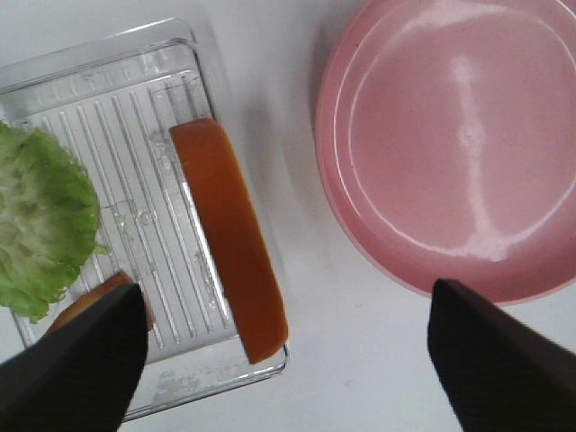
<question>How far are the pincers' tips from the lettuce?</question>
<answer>204 mm</answer>
